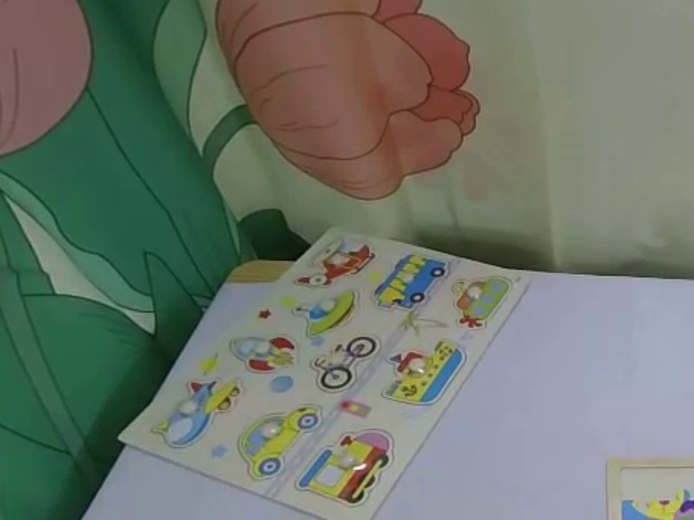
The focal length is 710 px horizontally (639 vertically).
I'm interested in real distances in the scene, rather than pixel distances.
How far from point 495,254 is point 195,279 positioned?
289mm

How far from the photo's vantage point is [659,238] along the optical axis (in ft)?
2.148

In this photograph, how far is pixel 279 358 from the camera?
654 mm

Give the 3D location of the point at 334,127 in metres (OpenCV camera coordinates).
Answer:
(-0.006, -0.123, 0.663)

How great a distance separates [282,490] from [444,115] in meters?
0.376

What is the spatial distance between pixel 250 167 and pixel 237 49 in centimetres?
15.5

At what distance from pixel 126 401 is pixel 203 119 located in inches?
11.34

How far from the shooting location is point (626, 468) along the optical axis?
1.589 ft

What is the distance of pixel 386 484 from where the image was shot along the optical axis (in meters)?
0.531

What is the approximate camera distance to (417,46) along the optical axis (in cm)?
62.6

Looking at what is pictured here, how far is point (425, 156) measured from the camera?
0.710 m

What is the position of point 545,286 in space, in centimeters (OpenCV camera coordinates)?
(18.4, 2.5, 66.8)

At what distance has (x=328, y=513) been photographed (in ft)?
1.722

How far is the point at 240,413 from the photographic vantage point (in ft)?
2.032

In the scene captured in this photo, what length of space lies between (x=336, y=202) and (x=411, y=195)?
0.074 metres

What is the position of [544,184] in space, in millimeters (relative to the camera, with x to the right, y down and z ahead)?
(170, -77, 623)

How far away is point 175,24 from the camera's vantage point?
701mm
